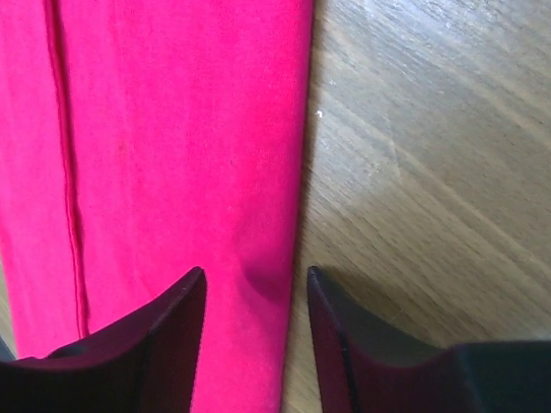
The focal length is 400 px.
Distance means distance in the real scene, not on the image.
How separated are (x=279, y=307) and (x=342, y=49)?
0.322ft

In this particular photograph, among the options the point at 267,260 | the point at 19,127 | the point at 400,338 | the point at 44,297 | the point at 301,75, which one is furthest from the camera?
the point at 44,297

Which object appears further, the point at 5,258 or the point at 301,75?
the point at 5,258

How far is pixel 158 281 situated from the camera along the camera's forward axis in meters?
0.197

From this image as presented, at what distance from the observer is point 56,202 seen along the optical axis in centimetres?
23.4

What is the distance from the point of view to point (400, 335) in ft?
0.272

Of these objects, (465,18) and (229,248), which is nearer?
(465,18)

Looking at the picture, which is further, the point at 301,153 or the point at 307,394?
the point at 307,394

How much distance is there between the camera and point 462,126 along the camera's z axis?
0.362ft

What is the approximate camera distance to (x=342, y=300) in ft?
0.352

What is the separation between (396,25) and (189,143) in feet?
0.288

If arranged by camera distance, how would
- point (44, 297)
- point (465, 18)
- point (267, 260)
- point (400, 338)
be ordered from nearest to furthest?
point (400, 338)
point (465, 18)
point (267, 260)
point (44, 297)

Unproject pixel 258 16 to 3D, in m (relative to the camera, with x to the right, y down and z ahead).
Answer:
(-0.006, -0.061, 0.130)

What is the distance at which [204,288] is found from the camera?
0.145m

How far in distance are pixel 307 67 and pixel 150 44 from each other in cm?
7.1

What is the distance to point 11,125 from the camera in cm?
24.1

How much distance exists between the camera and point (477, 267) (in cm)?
11.7

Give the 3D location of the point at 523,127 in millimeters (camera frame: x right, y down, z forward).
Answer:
(63, -20, 103)

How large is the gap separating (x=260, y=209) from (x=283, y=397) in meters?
0.089

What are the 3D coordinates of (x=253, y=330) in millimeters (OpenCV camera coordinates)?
(-10, 53, 170)

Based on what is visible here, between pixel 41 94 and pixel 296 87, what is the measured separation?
16.0 cm

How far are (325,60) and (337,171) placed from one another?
0.036 metres

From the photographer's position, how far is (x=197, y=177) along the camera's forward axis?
164 mm
